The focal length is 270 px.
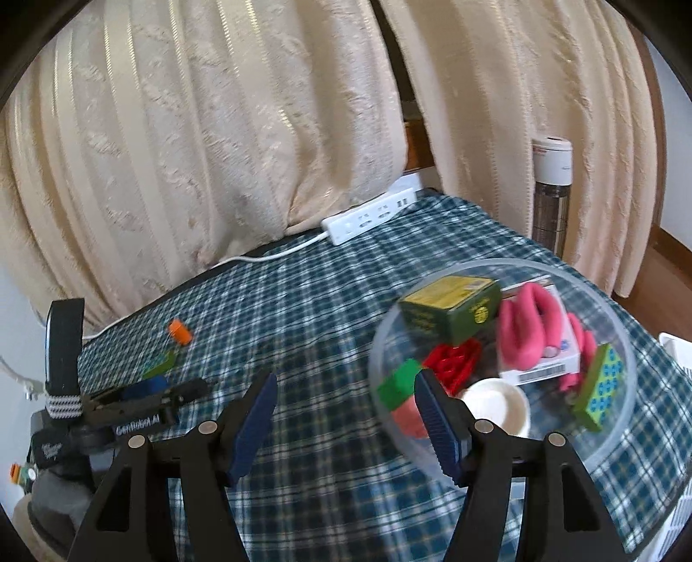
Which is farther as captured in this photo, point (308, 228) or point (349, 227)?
point (308, 228)

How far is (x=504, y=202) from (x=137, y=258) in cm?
82.3

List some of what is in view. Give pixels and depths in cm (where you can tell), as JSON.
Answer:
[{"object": "white power strip", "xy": [371, 213], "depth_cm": 44.5}, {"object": "white cup", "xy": [497, 404], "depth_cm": 14.9}, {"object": "dark green box", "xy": [452, 308], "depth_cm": 17.7}, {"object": "clear bowl", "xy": [585, 311]}]

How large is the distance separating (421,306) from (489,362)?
2.96 inches

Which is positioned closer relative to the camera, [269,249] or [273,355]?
[273,355]

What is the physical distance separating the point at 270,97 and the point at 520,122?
0.446m

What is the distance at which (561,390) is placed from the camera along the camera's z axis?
14.0cm

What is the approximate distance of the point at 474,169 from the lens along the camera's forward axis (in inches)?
18.52

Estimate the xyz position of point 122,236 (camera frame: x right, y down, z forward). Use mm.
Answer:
(-502, -151, 421)

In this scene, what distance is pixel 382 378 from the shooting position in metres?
0.186

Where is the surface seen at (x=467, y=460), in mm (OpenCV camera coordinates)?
(35, 46, 63)

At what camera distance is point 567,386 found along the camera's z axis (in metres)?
0.137

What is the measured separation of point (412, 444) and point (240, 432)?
107 mm

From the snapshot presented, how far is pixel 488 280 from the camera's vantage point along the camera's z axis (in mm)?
197

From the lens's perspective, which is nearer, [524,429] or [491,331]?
[524,429]

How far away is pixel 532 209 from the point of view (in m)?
0.429

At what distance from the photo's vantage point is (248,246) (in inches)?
20.94

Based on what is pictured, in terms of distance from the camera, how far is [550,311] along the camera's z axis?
0.500 ft
